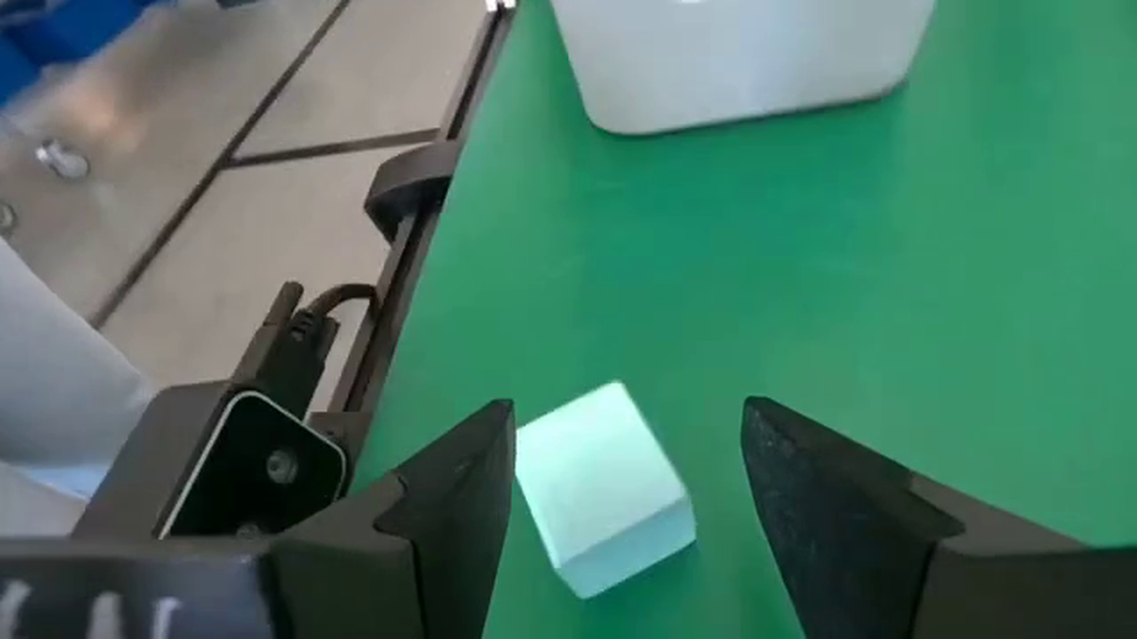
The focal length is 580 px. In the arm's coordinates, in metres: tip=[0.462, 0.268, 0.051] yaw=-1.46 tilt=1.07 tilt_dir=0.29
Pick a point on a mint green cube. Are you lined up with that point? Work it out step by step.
Mint green cube: pixel (604, 489)
Where the gripper would land, going straight down: (640, 446)
Error right in the picture ≈ -0.008 m
Error up in the picture ≈ -0.007 m
Picture right, in the arm's axes = (cos(yaw), sin(yaw)) = (cos(-1.46), sin(-1.46)) = (0.111, -0.994)
Picture up, in the arm's axes = (-sin(yaw), cos(yaw)) = (0.994, 0.111)
Move = error right * picture right + error up * picture up = -0.008 * (0.111, -0.994) + (-0.007) * (0.994, 0.111) = (-0.008, 0.007) m
Goal = tip + move = (0.462, 0.268) + (-0.008, 0.007) = (0.454, 0.275) m
Length of the move = sqrt((-0.008)^2 + 0.007^2) = 0.011 m
Lined up (within 0.02 m)? 0.011 < 0.02, so yes
